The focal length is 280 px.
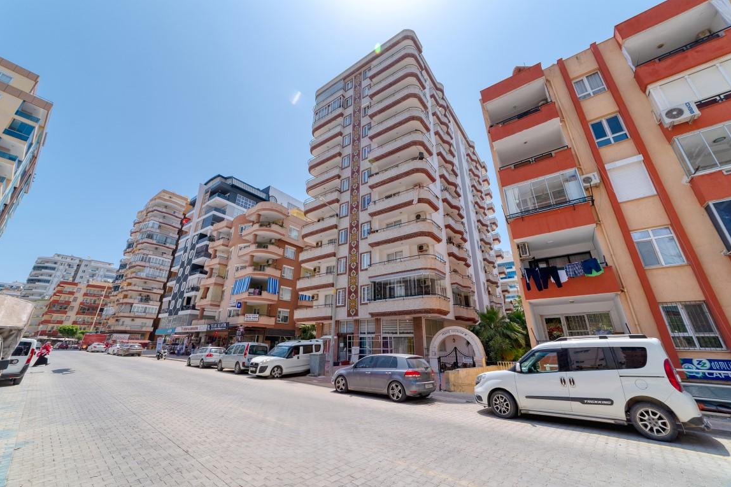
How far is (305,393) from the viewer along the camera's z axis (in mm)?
11682

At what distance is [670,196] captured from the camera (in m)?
11.6

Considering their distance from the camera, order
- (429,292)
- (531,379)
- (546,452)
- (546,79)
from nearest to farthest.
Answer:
(546,452) → (531,379) → (546,79) → (429,292)

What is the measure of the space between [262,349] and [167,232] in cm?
5738

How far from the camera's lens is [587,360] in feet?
22.9

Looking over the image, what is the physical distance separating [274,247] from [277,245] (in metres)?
1.07

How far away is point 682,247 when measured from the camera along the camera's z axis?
1104 cm

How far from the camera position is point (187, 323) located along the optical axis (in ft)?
136

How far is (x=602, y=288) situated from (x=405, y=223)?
13.5 meters

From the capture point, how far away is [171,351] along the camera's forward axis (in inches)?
1672

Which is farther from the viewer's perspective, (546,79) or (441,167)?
(441,167)

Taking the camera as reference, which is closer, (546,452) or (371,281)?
(546,452)

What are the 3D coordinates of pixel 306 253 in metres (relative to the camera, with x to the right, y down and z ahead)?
(-6.40, 1.07, 29.72)

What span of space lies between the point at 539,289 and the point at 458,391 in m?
6.00

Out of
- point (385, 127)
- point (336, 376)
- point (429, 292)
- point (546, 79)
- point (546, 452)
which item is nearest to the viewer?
point (546, 452)

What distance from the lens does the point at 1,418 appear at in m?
6.77

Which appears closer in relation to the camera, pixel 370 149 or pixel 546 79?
pixel 546 79

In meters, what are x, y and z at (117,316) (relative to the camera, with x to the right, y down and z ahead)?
(-47.28, 13.77, 52.39)

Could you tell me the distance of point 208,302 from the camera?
3850 cm

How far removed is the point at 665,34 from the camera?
44.6 ft

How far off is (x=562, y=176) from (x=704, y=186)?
15.6 ft

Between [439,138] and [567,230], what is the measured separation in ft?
67.4

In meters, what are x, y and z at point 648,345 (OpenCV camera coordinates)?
(6.60, 2.39, 6.45)
